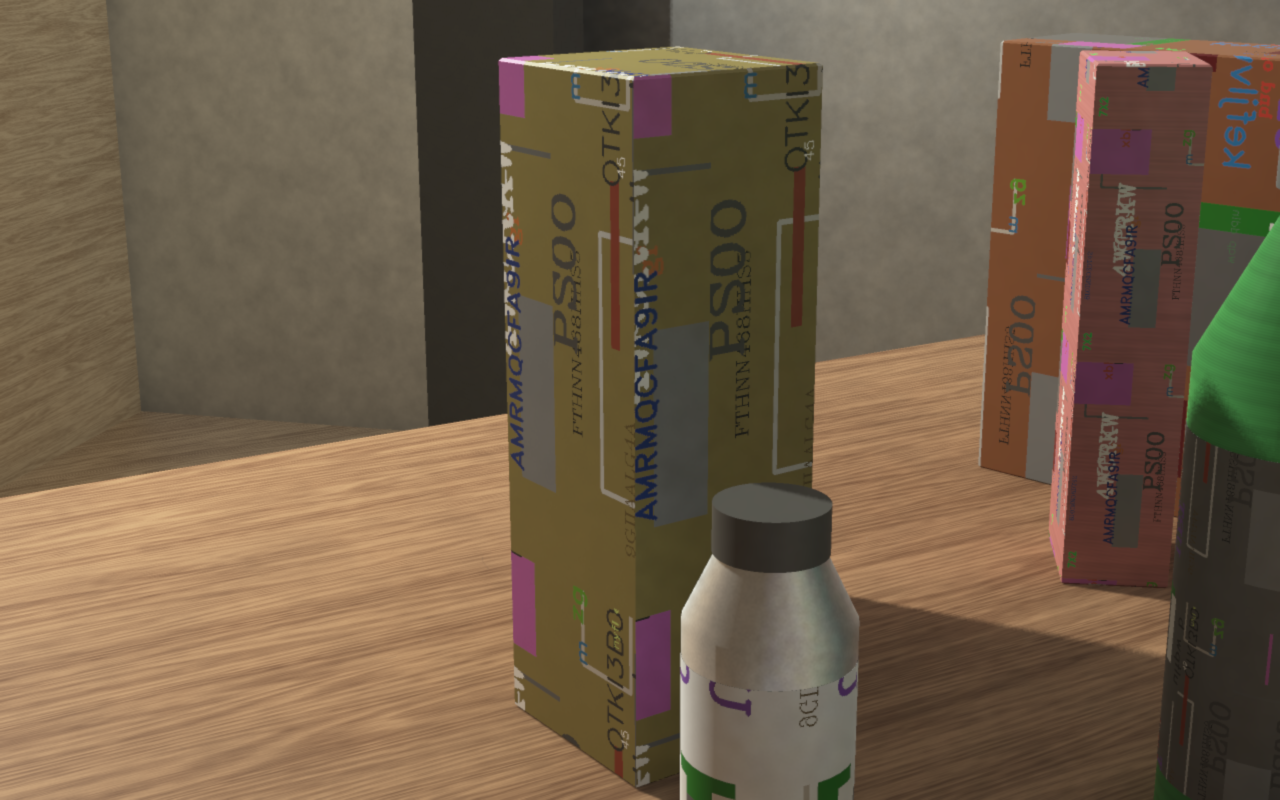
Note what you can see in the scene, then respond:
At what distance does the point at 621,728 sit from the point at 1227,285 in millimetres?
324

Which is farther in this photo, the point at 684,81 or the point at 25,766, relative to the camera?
the point at 25,766

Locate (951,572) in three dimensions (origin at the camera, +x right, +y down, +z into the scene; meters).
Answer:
(0.117, 0.065, 0.662)

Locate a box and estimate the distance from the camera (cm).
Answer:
(646, 358), 47.0 cm

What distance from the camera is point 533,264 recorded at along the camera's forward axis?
1.647 feet

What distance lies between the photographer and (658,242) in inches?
18.25

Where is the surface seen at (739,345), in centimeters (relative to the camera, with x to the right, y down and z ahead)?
(2.8, -1.5, 48.8)

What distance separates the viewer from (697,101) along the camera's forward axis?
0.461m

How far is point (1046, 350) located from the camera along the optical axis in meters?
0.745

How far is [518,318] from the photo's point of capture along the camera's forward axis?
514 mm

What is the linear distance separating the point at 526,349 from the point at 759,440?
73 millimetres

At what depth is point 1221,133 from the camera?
0.671 meters

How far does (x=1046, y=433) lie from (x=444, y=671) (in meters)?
0.304

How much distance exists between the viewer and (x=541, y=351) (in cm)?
50.6

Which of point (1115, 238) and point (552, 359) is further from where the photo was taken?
point (1115, 238)

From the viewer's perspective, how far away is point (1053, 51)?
2.343 ft

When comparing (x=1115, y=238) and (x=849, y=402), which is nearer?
(x=1115, y=238)

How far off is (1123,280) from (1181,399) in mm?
48
